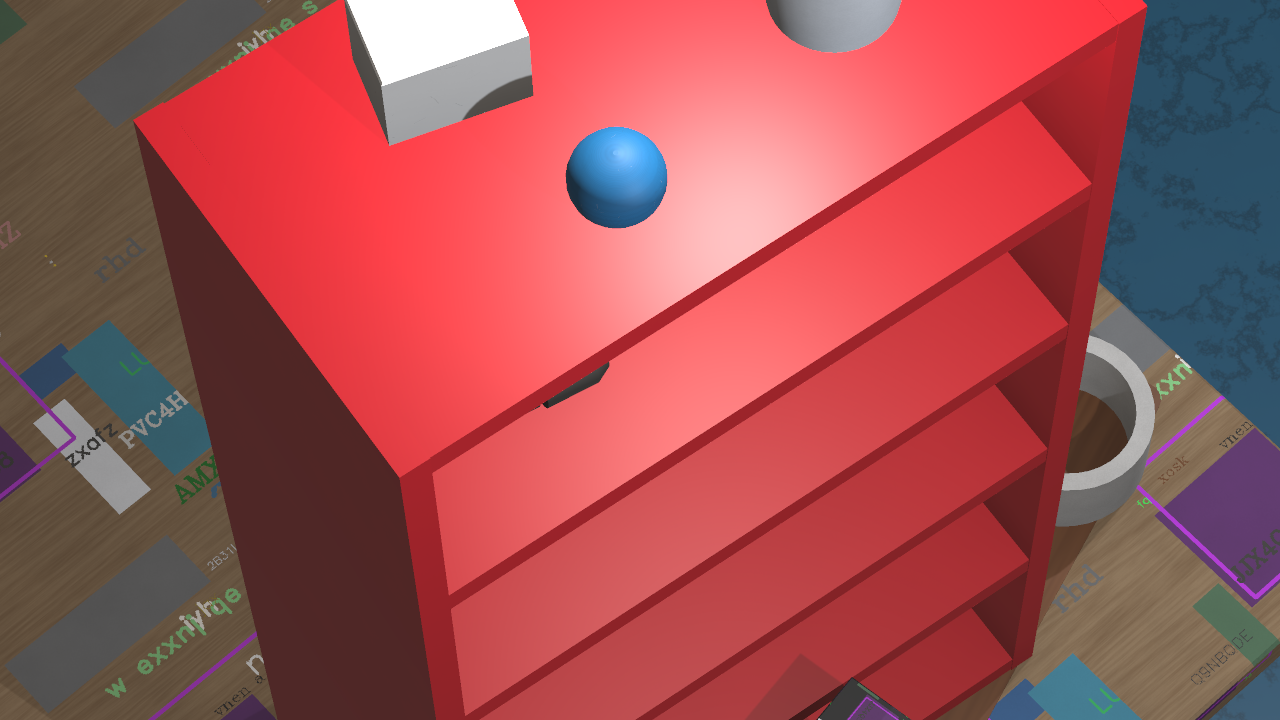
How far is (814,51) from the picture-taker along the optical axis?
5.694 feet

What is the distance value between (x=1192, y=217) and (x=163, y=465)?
3.491 feet

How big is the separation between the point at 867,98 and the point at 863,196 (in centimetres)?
4.0

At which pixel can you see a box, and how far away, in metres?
(438, 60), 1.680 metres

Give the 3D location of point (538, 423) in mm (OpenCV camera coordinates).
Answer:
(-43, 27, 1813)

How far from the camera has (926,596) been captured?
2.213m

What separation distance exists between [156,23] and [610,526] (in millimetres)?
717

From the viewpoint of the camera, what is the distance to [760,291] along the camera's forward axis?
183.9 centimetres

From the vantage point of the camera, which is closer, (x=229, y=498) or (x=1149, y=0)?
(x=229, y=498)

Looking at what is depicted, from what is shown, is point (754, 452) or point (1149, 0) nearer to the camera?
point (754, 452)

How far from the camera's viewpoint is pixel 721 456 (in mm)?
1953

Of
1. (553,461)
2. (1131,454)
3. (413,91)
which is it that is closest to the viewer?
(413,91)

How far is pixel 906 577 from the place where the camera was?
2217 millimetres

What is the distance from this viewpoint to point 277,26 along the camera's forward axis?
2541 mm

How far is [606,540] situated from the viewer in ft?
6.350

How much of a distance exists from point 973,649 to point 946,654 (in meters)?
0.015

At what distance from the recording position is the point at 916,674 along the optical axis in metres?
2.338

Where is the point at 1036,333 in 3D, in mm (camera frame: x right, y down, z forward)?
(181, -12, 1978)
